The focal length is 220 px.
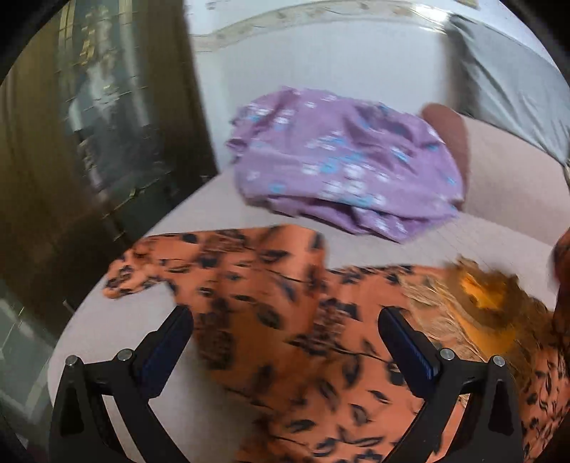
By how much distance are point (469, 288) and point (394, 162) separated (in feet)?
0.789

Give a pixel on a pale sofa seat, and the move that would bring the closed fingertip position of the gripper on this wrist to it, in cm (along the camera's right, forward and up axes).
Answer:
(128, 319), offset (-22.0, 10.8, -7.0)

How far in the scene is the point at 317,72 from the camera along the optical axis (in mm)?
582

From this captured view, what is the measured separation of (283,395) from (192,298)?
0.451 feet

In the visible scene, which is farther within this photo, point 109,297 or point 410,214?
point 410,214

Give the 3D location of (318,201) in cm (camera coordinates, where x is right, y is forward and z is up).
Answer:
(5.5, 33.9, 7.0)

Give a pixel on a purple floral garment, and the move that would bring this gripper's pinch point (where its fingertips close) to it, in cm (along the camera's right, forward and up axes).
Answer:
(342, 164), offset (9.1, 18.5, 16.1)

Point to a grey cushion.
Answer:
(506, 78)

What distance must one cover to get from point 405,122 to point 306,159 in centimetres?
24.3

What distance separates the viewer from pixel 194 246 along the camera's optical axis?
0.263 meters

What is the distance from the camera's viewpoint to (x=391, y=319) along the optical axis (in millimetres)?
92

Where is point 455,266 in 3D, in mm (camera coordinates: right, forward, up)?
(237, 234, -30)

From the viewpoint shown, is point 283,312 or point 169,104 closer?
point 283,312

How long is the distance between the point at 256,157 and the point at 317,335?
13.66 inches

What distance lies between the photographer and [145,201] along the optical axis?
685mm

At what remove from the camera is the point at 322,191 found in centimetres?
31.8

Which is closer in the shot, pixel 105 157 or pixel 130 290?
pixel 130 290

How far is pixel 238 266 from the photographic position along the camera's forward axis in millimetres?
209

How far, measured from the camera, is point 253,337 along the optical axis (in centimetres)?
15.6

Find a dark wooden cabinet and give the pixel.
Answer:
[89, 142]

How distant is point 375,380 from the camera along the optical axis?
16.1 centimetres
